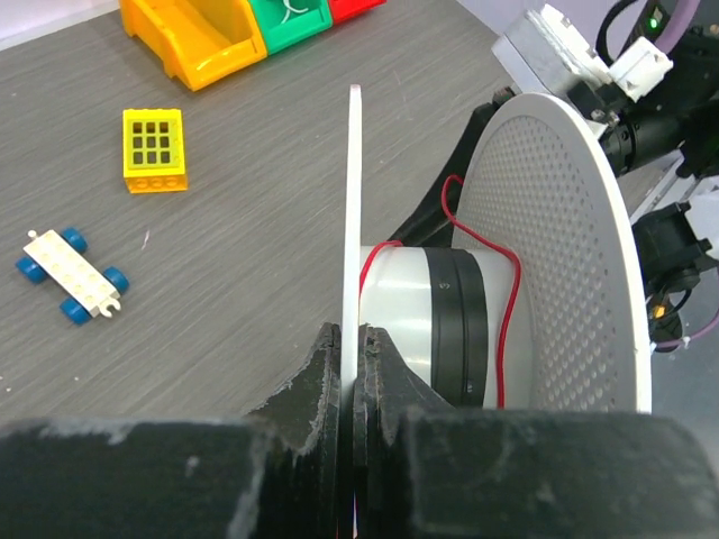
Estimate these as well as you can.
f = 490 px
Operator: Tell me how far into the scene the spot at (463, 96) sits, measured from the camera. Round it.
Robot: Looks like 74 centimeters.
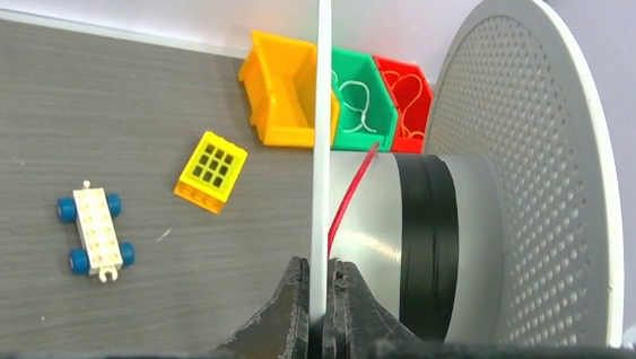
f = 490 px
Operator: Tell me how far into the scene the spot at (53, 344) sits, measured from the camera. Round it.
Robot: Looks like 48 centimeters.
